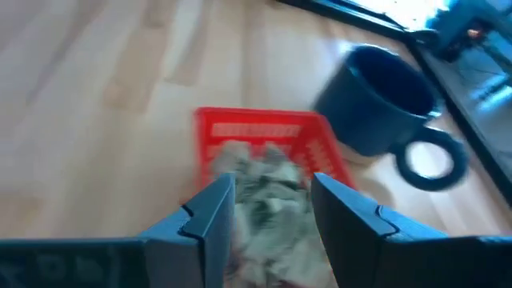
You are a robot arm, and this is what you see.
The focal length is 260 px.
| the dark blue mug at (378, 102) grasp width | 8.9 cm. |
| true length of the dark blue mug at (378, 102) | 14.4 cm. |
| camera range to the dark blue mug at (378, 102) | 22.6 cm. |
